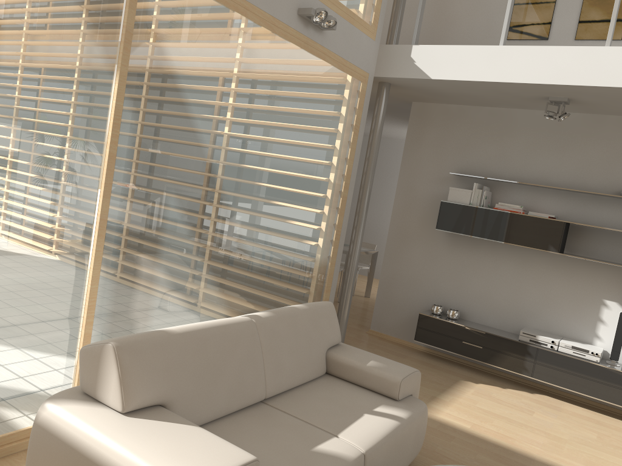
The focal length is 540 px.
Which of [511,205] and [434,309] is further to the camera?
[434,309]

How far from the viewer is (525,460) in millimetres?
3666

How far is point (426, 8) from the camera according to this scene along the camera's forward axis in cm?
599

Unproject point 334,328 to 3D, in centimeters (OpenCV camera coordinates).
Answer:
(15, 63, 352)

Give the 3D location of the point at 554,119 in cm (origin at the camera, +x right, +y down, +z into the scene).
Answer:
(213, -100, 473)

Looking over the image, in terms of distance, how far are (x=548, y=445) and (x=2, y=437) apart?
11.8ft

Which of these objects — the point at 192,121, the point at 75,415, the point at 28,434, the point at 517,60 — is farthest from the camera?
the point at 517,60

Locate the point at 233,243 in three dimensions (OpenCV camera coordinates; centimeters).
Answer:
(-56, 8, 386)

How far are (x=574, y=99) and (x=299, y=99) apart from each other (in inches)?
94.6

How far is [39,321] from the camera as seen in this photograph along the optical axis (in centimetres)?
274

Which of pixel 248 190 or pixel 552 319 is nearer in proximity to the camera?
pixel 248 190

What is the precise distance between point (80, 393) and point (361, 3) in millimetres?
3860

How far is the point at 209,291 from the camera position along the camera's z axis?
375 cm

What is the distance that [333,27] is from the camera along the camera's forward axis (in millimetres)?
4159

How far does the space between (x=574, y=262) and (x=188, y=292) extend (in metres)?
3.70

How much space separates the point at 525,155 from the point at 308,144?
7.87 ft

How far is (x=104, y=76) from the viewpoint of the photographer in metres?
2.79

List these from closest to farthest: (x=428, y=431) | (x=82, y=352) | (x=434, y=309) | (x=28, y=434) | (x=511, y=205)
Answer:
(x=82, y=352) < (x=28, y=434) < (x=428, y=431) < (x=511, y=205) < (x=434, y=309)

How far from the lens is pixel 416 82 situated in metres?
5.03

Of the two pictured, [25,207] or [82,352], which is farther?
[25,207]

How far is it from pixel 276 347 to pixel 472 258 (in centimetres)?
333

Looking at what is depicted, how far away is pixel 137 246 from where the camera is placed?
3.15m

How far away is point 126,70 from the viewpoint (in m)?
2.85
